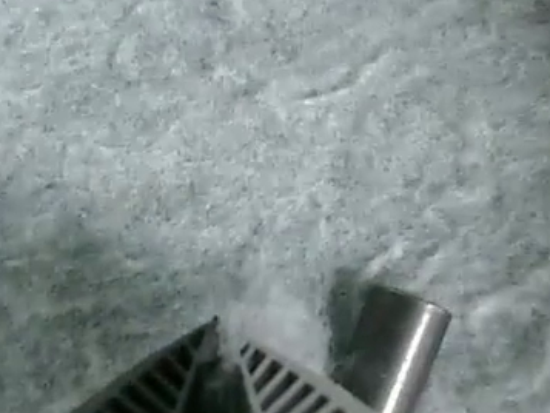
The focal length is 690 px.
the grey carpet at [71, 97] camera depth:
16.4 centimetres
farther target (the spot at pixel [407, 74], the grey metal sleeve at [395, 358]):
The spot at pixel [407, 74]
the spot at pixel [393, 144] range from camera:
16.2 centimetres
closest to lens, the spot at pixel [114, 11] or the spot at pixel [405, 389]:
The spot at pixel [405, 389]
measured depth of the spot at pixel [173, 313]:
15.6 centimetres
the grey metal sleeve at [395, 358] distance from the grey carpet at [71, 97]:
9.5 centimetres
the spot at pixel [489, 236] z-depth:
15.8 centimetres
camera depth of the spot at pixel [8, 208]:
16.0 centimetres
